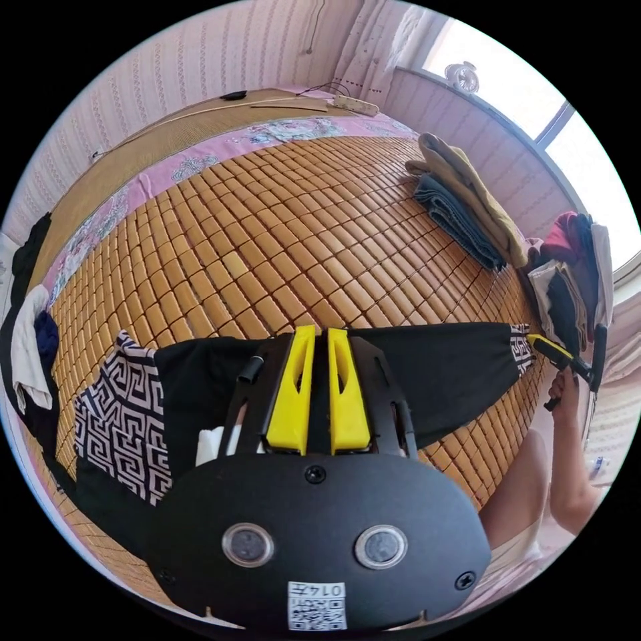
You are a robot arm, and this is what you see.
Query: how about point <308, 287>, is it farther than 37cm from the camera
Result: No
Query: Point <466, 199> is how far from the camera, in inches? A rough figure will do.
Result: 10in, roughly.
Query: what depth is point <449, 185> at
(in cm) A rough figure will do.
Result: Looks like 25cm.
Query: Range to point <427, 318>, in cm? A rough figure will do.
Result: 22cm, roughly.
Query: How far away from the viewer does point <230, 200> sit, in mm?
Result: 222mm from the camera.
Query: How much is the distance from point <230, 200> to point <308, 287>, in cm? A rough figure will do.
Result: Roughly 19cm in a straight line.
